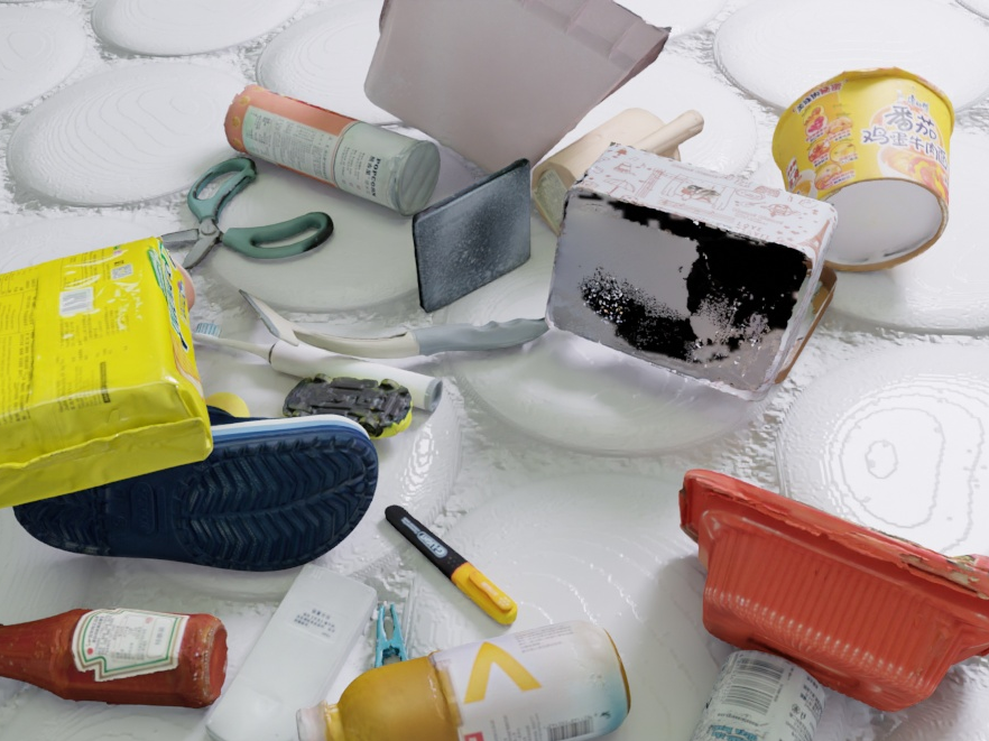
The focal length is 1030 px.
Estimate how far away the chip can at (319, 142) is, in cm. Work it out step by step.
Opposite edges: (225, 116), (436, 184)
Physical size across the view ≈ 21.3 cm
Apparent size = √((436 - 225)² + (184 - 116)²) = 222 px
Distance from the camera = focal length · physical size / apparent size = 1030 · 21.3 / 222 = 98.8 cm
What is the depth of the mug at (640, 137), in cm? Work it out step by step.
Opposite edges: (537, 212), (696, 110)
Physical size across the view ≈ 16.2 cm
Apparent size = √((696 - 537)² + (212 - 110)²) = 189 px
Distance from the camera = focal length · physical size / apparent size = 1030 · 16.2 / 189 = 88.3 cm
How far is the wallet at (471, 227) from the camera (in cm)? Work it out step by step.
Opposite edges: (526, 161), (425, 311)
Physical size across the view ≈ 15.1 cm
Apparent size = √((526 - 425)² + (311 - 161)²) = 181 px
Distance from the camera = focal length · physical size / apparent size = 1030 · 15.1 / 181 = 85.9 cm
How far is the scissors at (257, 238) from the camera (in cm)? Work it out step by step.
Opposite edges: (161, 237), (330, 235)
Physical size across the view ≈ 16.0 cm
Apparent size = √((330 - 161)² + (237 - 235)²) = 169 px
Distance from the camera = focal length · physical size / apparent size = 1030 · 16.0 / 169 = 97.5 cm
